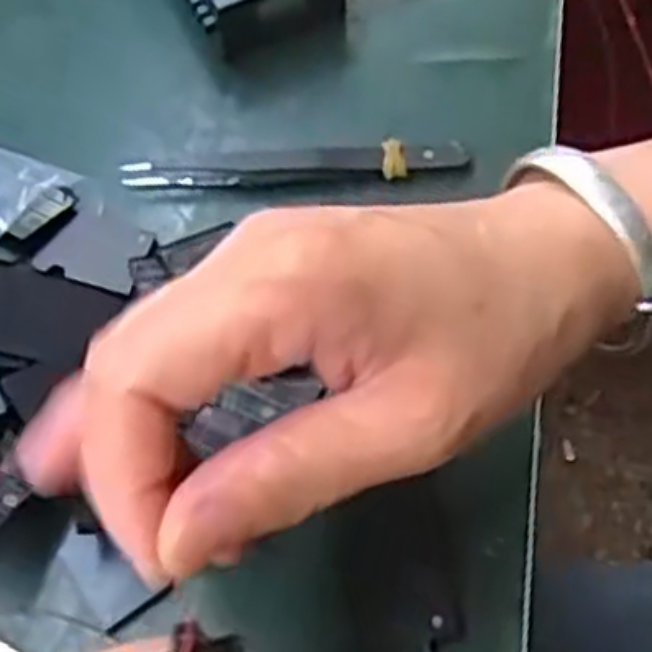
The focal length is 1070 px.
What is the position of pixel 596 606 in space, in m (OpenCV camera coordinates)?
(0.114, 0.118, 0.454)

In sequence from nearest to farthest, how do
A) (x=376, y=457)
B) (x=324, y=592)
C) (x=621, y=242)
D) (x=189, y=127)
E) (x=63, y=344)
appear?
(x=376, y=457), (x=621, y=242), (x=324, y=592), (x=63, y=344), (x=189, y=127)

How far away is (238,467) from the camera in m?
0.224

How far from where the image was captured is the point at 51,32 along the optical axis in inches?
15.99

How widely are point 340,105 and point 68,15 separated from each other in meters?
0.114

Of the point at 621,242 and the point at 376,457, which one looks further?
the point at 621,242

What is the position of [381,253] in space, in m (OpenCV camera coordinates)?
(0.012, -0.015, 0.226)

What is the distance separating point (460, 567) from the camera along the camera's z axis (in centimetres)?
30.2

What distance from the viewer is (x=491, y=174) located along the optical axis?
37.2 centimetres

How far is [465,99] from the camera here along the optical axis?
1.246ft

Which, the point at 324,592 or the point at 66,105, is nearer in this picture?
the point at 324,592

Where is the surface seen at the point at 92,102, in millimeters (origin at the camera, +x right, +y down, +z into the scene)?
(-85, -82, 390)

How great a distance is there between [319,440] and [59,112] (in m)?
0.213

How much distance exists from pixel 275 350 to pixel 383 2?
23.1cm

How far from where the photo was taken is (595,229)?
256 millimetres

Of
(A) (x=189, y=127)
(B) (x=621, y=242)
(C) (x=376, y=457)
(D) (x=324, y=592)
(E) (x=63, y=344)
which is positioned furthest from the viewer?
(A) (x=189, y=127)

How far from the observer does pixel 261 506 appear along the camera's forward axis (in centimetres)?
22.5

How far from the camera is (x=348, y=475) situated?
0.228 m

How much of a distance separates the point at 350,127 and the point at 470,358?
6.46 inches

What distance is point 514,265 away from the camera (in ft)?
0.795

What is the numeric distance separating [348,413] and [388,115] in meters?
0.175

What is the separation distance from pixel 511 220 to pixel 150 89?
18.9 centimetres

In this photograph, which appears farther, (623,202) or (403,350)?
(623,202)
